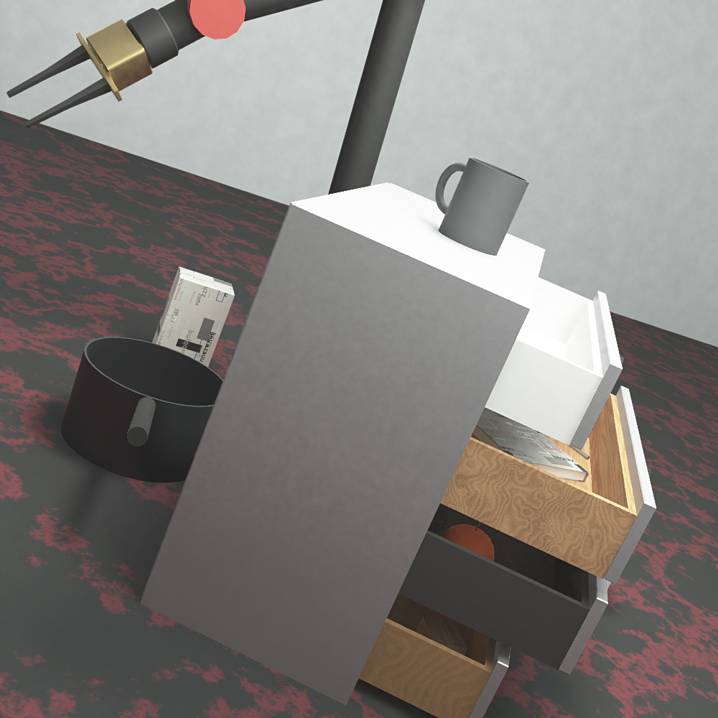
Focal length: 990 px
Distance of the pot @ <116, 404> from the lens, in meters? Roughly 1.23 metres.
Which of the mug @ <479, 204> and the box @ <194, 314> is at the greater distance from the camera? The box.
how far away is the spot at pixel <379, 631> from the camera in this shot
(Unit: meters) Roughly 0.97 metres.
